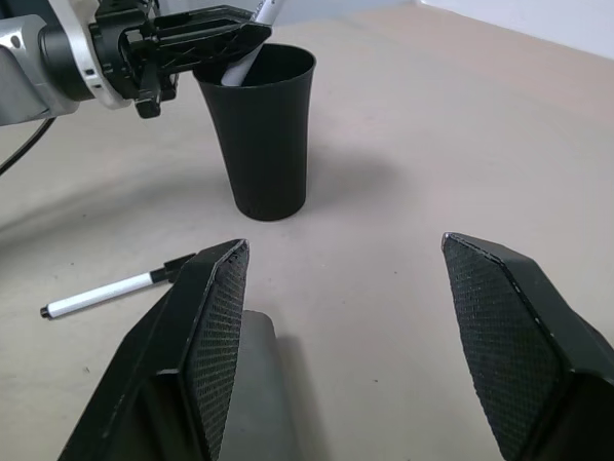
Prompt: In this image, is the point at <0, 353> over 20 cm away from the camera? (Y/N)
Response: Y

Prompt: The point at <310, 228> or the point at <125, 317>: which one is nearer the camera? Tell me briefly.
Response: the point at <125, 317>

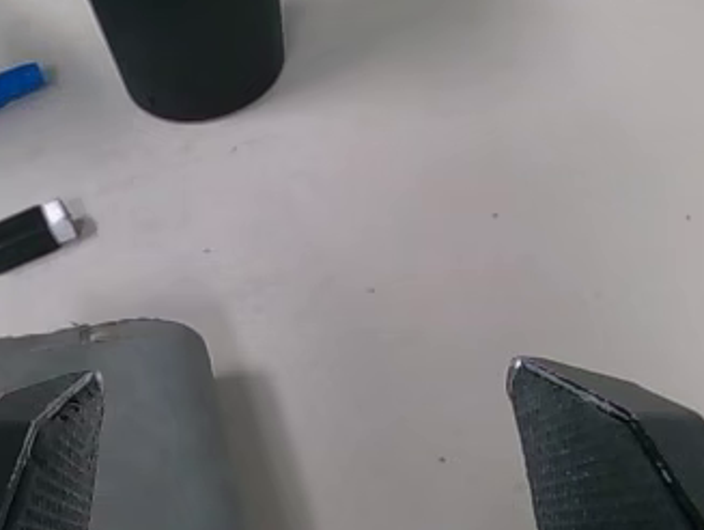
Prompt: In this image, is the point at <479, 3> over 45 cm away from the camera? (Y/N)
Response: N

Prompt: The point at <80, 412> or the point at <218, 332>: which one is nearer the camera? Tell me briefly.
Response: the point at <80, 412>

